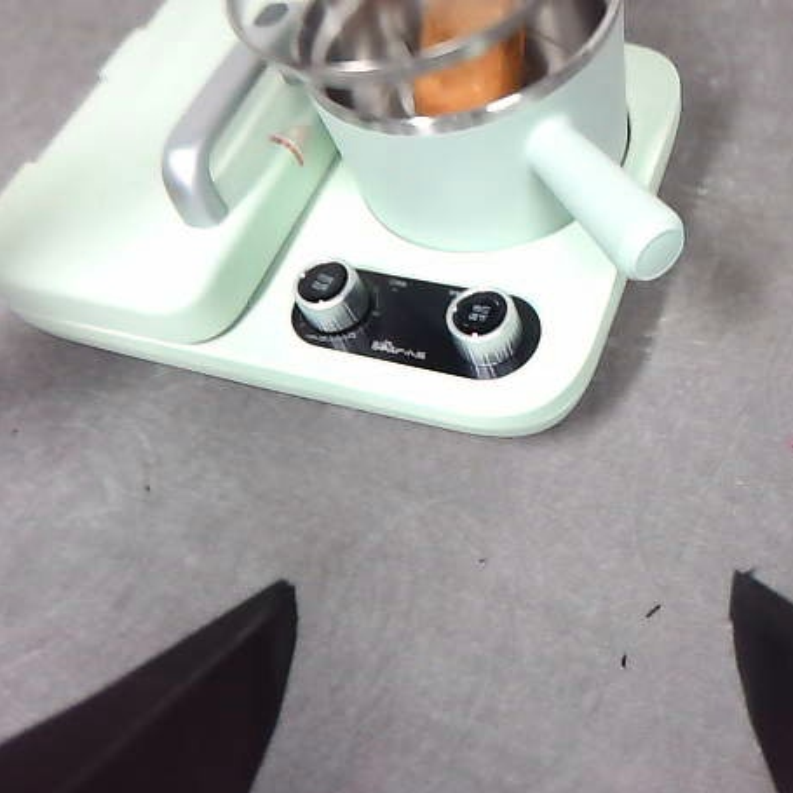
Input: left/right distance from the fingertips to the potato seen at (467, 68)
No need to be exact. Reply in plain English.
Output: From here, 0.02 m left.
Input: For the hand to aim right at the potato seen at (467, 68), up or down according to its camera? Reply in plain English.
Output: Up in the wrist-cam view.
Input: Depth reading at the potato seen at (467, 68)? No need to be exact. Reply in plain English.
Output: Approximately 0.37 m.
